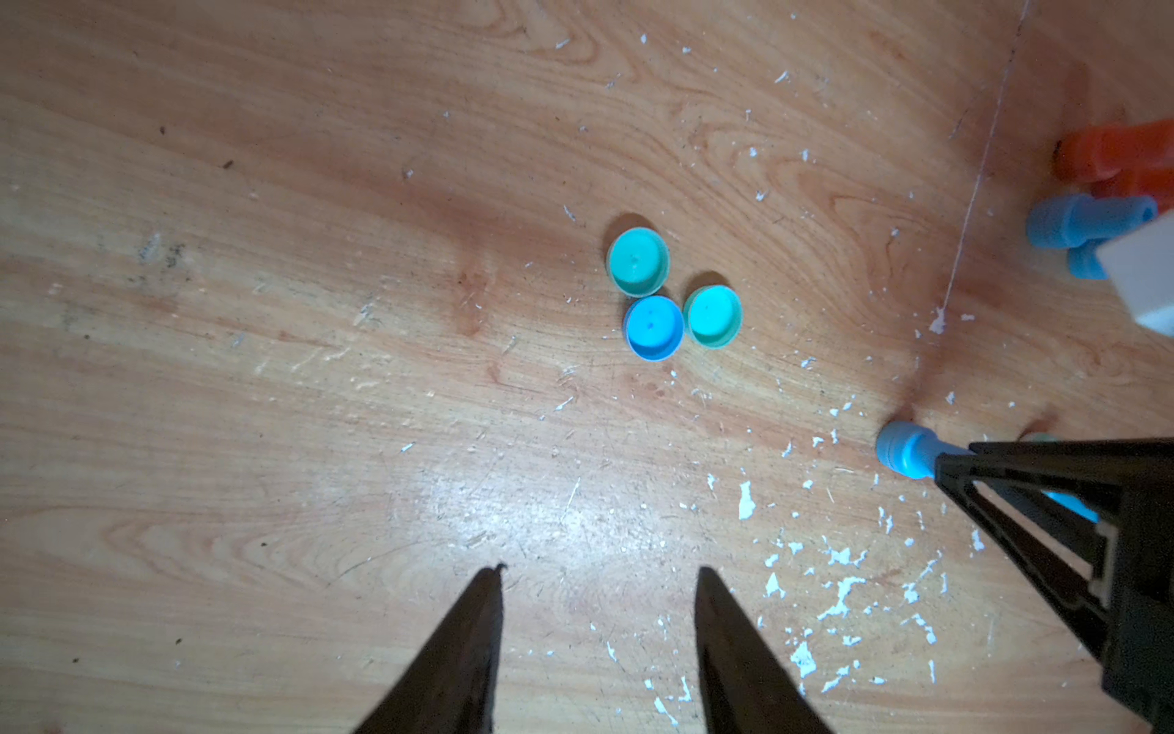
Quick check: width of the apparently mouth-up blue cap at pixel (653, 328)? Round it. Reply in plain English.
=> Something like 3 cm.
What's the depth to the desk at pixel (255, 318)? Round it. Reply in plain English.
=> 15 cm, roughly.
